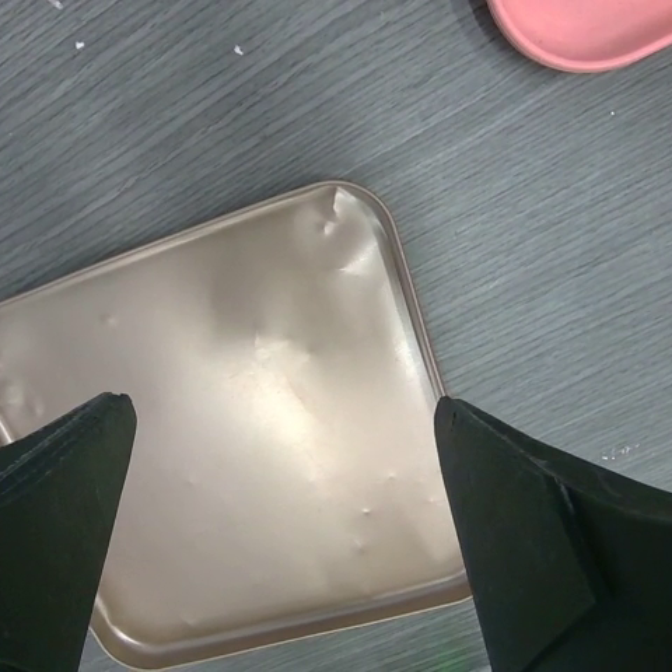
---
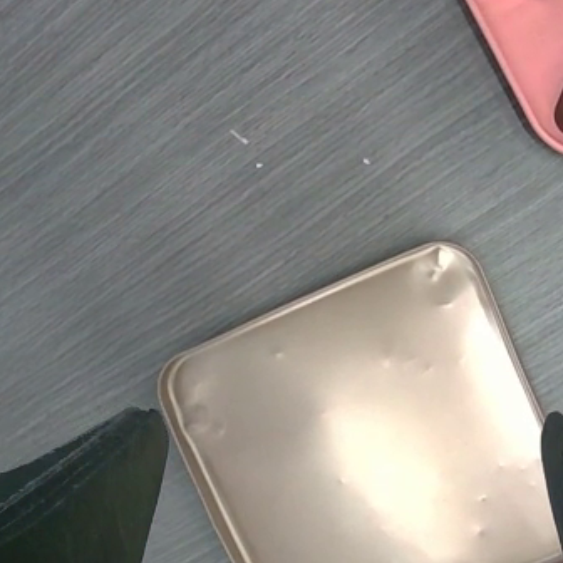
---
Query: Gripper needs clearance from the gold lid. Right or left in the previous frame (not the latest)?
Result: Right
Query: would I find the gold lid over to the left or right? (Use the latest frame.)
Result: Right
